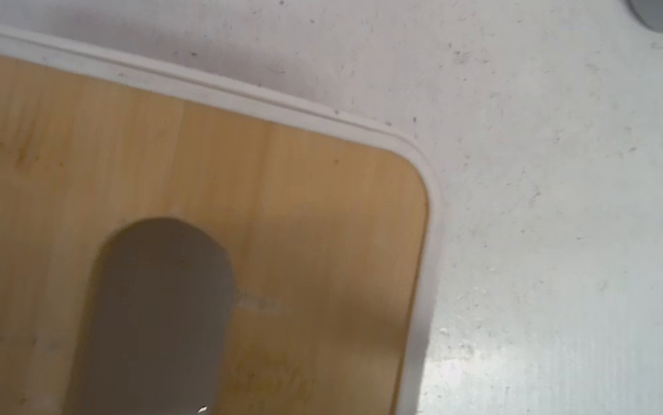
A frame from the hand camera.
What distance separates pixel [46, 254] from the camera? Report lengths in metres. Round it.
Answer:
0.09 metres
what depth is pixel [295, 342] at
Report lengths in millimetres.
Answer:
102 millimetres
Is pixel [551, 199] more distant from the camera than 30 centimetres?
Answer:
Nope
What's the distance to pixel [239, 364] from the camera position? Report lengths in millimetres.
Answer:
99 millimetres
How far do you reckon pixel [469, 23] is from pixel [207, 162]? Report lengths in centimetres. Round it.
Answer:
13 centimetres
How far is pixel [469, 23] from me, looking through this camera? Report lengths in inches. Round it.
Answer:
7 inches
